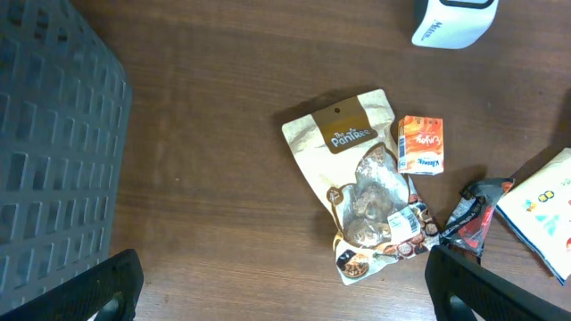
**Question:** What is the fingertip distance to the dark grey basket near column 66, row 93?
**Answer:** 268 millimetres

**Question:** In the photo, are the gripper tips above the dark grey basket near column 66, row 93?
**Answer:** no

